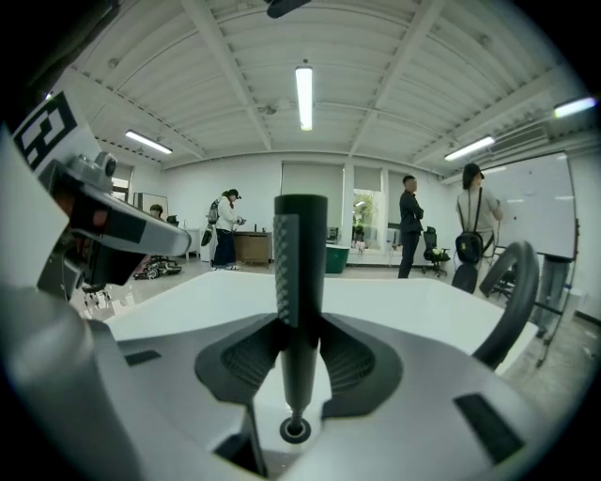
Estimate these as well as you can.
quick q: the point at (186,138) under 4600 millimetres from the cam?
yes
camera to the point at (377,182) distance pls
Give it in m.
Looks like 3.14 metres.
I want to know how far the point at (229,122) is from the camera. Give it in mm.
2022 millimetres or so.
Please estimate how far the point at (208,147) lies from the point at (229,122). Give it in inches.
~46 inches
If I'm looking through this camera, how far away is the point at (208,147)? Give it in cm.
272 centimetres or so.
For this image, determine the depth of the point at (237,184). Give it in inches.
Close to 124 inches.
